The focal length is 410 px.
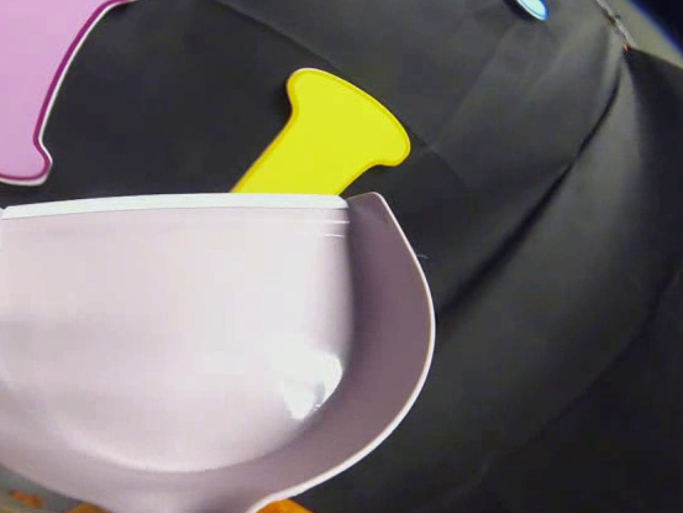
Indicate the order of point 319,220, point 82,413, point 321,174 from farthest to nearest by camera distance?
1. point 321,174
2. point 319,220
3. point 82,413

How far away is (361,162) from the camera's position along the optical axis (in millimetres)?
395

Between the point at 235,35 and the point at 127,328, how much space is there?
11.40 inches

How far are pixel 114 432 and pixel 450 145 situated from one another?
0.449 m

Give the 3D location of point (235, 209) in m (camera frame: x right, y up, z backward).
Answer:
(-0.047, 0.024, -0.173)

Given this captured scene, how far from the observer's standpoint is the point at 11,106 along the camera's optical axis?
22.6 centimetres

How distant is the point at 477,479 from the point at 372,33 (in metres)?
0.741

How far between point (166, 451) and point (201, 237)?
0.103 m

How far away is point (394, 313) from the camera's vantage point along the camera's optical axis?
0.531ft

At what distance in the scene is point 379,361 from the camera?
153 mm

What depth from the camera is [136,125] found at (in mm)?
288

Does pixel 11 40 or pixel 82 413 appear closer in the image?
pixel 82 413

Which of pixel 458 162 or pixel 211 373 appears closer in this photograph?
pixel 211 373

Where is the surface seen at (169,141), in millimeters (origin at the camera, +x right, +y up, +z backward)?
(-139, 118, -308)

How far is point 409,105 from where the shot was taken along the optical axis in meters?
0.390

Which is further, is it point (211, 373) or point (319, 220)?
point (319, 220)

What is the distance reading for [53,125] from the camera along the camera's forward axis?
0.833 feet

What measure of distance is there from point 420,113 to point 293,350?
0.346 m

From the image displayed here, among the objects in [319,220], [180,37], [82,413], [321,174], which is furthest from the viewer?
[321,174]

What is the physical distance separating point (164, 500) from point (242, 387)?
2.34 inches

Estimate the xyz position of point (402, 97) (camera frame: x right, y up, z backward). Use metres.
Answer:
(0.077, 0.184, -0.381)

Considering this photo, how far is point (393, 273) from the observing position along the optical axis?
0.556ft

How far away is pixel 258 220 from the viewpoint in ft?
0.573
